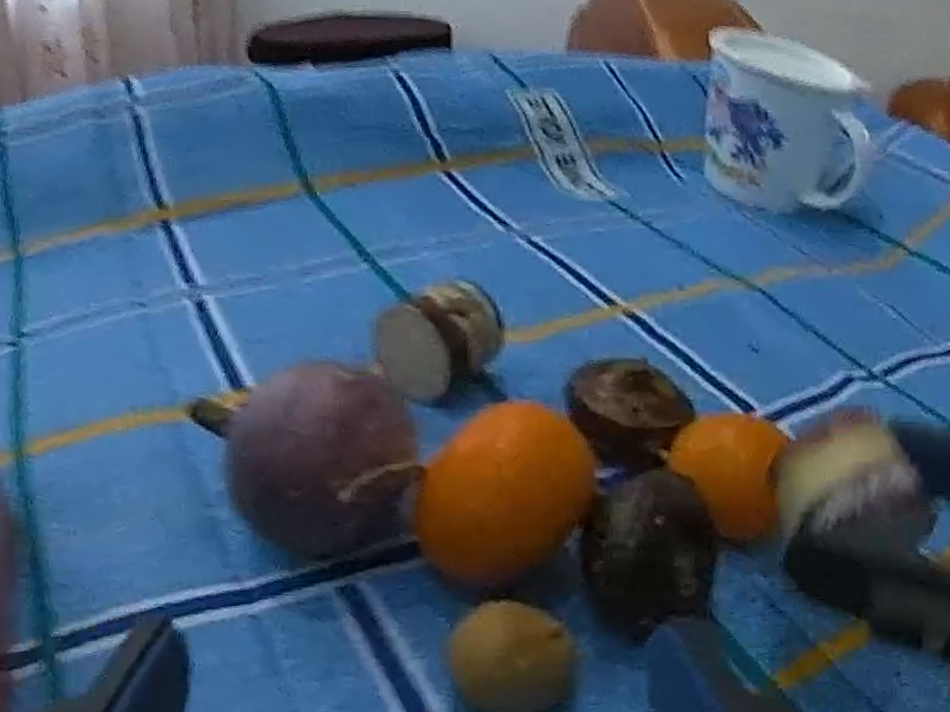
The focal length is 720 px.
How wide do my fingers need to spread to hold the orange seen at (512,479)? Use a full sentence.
To grasp the orange seen at (512,479), the gripper must open about 4.6 centimeters.

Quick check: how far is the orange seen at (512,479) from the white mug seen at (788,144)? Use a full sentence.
In the real scene, the orange seen at (512,479) and the white mug seen at (788,144) are separated by 33.6 centimeters, point to point.

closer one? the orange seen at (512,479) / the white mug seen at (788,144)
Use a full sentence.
Comparing the orange seen at (512,479) and the white mug seen at (788,144), the smaller distance from the camera belongs to the orange.

